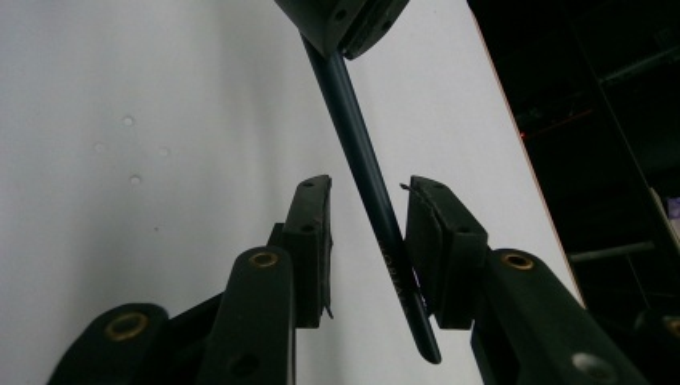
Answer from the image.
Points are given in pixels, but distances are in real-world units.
> So how far is the point at column 504, row 228 from the point at column 201, row 218?
27.8 cm
> For this image, is the point at column 283, row 159 less than 20 cm away from the camera?
Yes
> how far behind the point at column 201, row 218, depth-wise, is the point at column 504, row 228?
19.2 cm
> In the actual world, the point at column 607, row 186 is how far from the point at column 109, row 239?
184.1 cm
